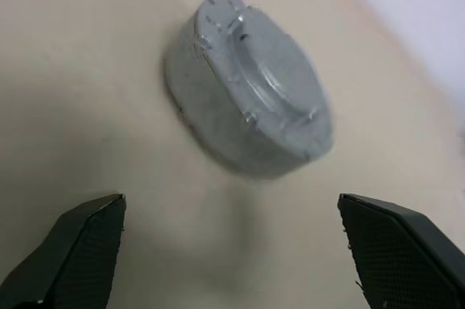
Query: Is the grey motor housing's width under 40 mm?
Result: no
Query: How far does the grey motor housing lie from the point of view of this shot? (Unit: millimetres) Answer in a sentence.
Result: Its depth is about 124 mm.
